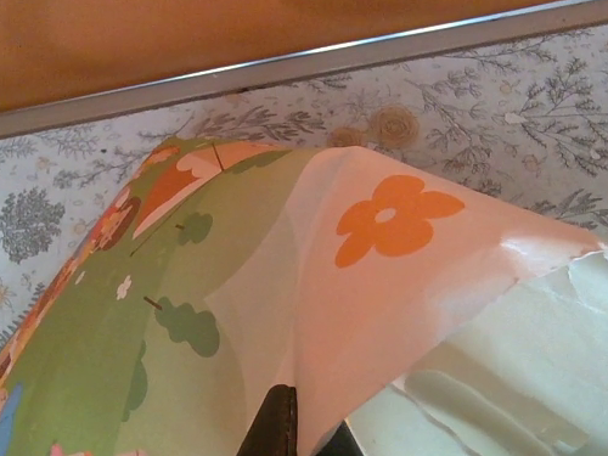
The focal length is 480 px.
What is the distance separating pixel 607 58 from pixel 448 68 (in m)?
0.126

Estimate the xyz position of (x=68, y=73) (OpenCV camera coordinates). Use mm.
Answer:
(-205, -134, 409)

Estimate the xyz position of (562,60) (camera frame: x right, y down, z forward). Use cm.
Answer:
(20.9, -13.6, 39.4)

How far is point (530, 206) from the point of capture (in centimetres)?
35.1

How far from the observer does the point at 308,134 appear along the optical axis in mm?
385

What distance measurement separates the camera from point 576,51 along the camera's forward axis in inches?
15.57

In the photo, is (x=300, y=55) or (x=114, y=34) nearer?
(x=114, y=34)

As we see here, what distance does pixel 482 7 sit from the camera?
423 millimetres

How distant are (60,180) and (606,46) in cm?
46.0

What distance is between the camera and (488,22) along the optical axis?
0.423 m

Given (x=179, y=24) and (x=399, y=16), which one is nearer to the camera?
(x=179, y=24)

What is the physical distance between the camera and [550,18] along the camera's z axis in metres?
0.417

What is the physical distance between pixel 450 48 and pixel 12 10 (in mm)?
347

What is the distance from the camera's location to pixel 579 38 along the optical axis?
1.314 ft

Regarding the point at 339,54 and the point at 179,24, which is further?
the point at 339,54

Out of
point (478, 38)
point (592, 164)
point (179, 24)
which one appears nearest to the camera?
point (592, 164)

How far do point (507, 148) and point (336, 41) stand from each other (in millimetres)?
177

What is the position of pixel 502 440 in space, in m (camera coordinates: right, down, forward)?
(0.075, 0.080, 0.177)

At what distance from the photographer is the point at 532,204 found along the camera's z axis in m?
0.351

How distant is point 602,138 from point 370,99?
178mm

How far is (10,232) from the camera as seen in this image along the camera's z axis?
37.1 centimetres

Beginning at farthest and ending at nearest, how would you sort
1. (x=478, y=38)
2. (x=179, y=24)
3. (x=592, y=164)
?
(x=478, y=38) → (x=179, y=24) → (x=592, y=164)

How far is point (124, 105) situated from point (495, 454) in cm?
38.5
